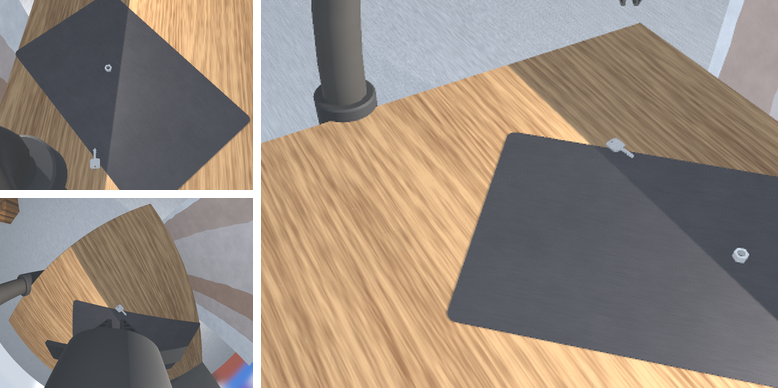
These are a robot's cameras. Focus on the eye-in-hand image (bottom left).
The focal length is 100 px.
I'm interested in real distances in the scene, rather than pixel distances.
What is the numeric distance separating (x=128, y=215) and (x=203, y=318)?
998 millimetres

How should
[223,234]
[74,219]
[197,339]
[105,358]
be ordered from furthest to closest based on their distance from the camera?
1. [74,219]
2. [197,339]
3. [223,234]
4. [105,358]

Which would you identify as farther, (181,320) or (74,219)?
(74,219)

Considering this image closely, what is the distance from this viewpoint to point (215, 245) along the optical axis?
330 mm

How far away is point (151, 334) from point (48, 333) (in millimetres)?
442

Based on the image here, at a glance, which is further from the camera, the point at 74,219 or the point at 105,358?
the point at 74,219

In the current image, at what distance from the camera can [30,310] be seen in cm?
31.6

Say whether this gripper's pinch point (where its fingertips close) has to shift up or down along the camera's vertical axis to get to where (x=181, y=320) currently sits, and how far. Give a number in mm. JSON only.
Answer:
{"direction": "down", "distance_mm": 68}

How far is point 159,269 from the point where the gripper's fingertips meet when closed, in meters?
0.238

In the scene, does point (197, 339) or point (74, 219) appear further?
point (74, 219)

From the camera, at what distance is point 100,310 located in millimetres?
332

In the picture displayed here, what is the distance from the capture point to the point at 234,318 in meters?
0.362

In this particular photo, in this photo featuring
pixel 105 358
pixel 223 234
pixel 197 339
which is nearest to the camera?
pixel 105 358

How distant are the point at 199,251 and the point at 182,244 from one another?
0.160 metres

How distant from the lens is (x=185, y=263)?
2.258ft

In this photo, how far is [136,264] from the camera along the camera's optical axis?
0.299m

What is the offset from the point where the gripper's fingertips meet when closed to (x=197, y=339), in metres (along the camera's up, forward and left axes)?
(-0.194, 0.282, -0.374)

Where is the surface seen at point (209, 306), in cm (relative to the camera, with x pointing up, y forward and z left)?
(-10.3, 60.7, -62.9)

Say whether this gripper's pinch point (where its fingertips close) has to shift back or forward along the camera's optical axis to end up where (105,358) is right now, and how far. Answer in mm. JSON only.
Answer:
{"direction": "back", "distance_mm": 93}

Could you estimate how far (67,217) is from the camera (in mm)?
799

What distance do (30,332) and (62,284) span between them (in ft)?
1.179

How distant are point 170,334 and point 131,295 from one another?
239mm

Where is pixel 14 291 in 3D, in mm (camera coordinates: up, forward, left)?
(3, 204, 376)

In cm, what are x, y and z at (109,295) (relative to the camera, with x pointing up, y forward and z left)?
(-0.7, 32.0, 5.3)

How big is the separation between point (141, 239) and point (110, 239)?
91 millimetres

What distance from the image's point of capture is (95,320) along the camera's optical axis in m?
0.340

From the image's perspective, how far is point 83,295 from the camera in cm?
31.4
